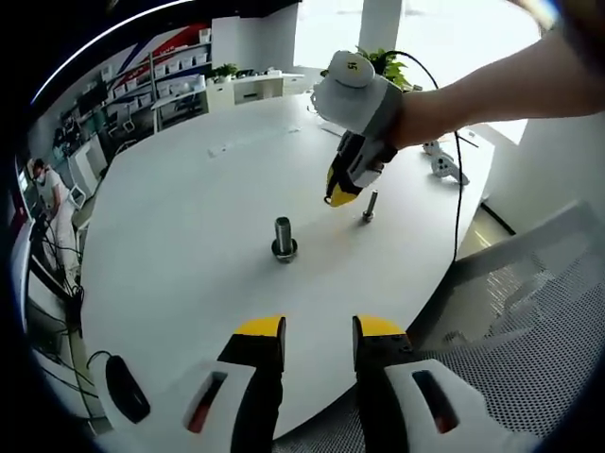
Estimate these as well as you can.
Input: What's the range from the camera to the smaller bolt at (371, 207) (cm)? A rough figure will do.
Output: roughly 33cm
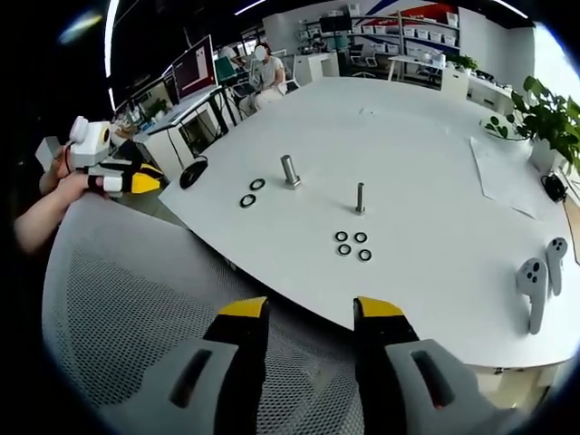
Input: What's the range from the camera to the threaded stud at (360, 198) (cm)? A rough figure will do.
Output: roughly 28cm
